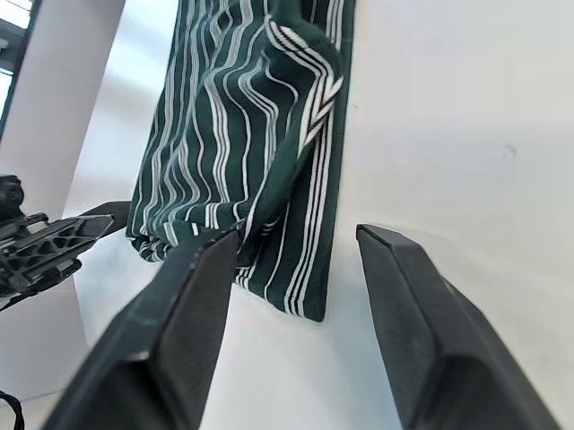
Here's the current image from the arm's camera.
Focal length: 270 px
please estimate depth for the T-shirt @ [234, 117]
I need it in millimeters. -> Roughly 157 mm.
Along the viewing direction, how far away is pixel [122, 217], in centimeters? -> It's 25.9 cm away.
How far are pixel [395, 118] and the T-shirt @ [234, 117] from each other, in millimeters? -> Best guess: 92 mm.
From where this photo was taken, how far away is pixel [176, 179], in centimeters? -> Around 20.3 cm.
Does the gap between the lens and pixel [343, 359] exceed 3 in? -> Yes.
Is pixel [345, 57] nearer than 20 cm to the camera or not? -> Yes.
